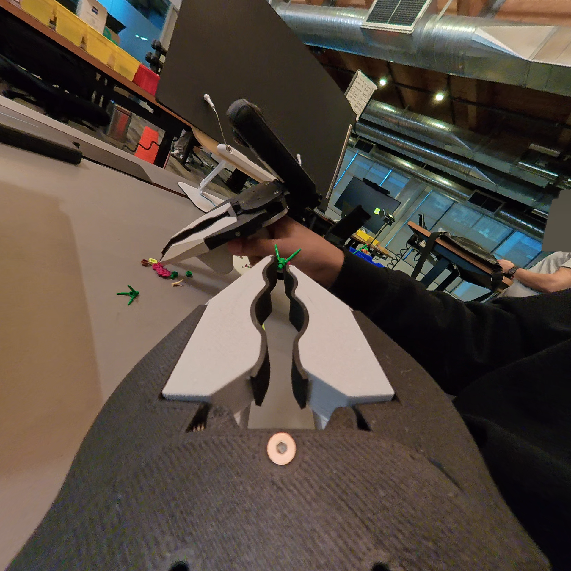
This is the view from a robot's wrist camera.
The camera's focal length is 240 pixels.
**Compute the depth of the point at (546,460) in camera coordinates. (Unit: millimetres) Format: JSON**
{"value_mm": 176}

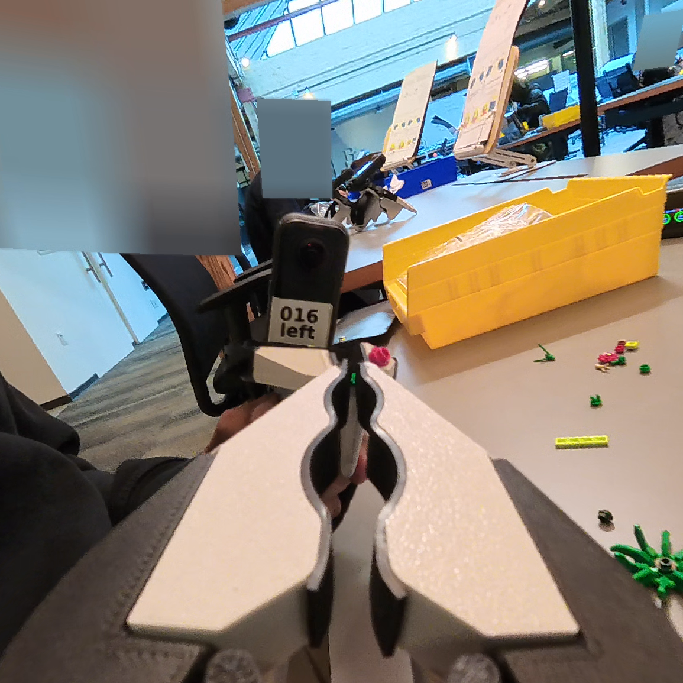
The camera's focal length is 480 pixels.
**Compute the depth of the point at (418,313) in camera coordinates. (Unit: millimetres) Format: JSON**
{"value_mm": 531}

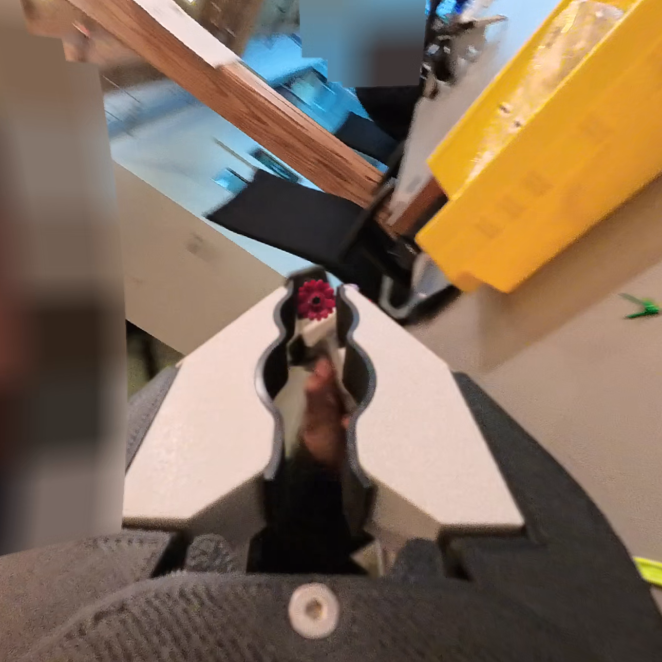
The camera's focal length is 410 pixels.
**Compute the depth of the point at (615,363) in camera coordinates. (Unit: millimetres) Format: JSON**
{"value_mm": 242}

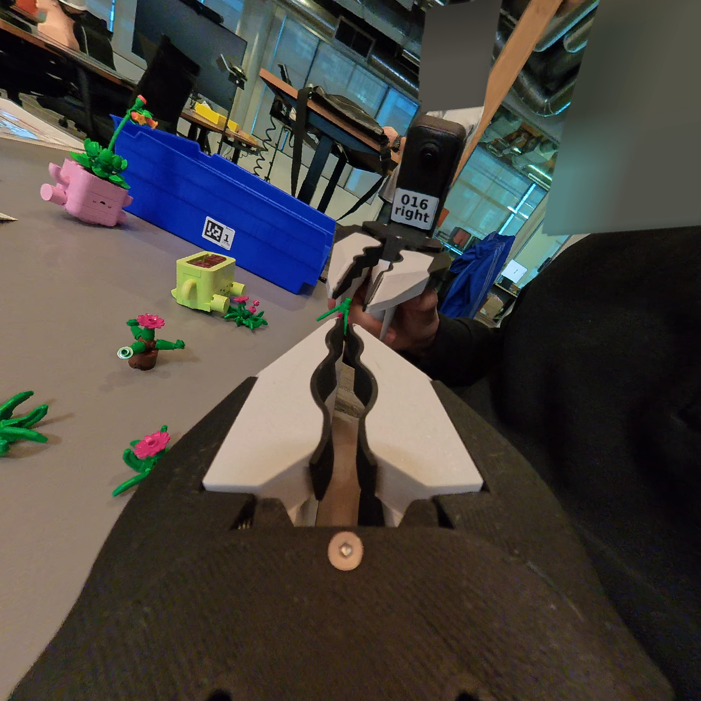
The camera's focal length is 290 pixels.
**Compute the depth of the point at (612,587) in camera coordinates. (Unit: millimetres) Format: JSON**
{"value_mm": 138}

